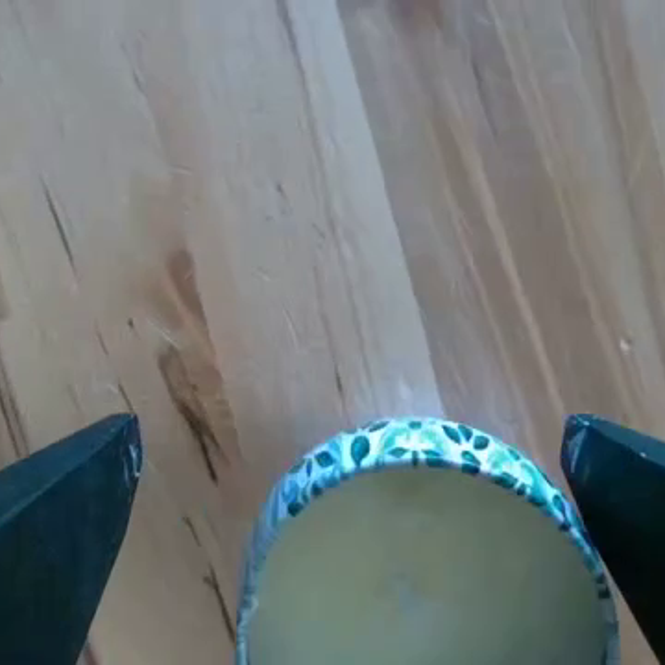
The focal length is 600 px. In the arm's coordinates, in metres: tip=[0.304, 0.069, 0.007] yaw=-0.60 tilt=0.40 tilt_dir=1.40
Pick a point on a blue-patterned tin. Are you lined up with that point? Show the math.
Blue-patterned tin: pixel (423, 544)
Spot straight below the gripper: (365, 435)
Gap right in the picture ≈ 0.010 m
Gap up in the picture ≈ -0.016 m
Picture right, in the arm's axes = (cos(yaw), sin(yaw)) = (cos(-0.60), sin(-0.60)) = (0.825, -0.565)
Picture up, in the arm's axes = (-sin(yaw), cos(yaw)) = (0.565, 0.825)
Move = gap right × picture right + gap up × picture up = 0.010 × (0.825, -0.565) + (-0.016) × (0.565, 0.825) = (-0.001, -0.019) m
New position = tip + move = (0.304, 0.069) + (-0.001, -0.019) = (0.303, 0.050) m
Distance to move = √((-0.001)² + (-0.019)²) = 0.019 m
Lined up (within 0.02 m)? 0.019 < 0.02, so yes
